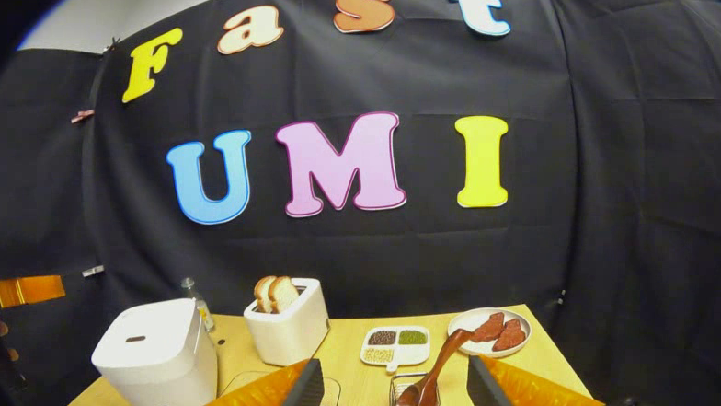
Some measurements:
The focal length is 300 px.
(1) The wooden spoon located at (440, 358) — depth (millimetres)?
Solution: 359 millimetres
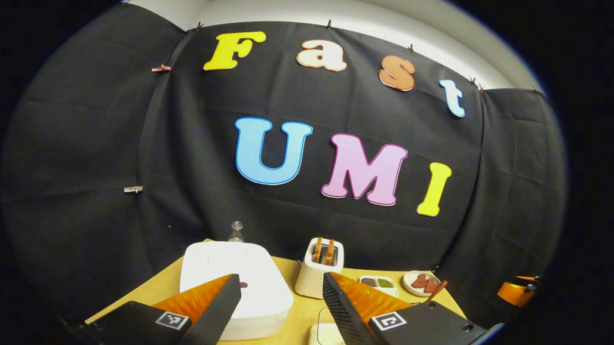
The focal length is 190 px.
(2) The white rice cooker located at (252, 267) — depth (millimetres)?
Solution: 439 millimetres
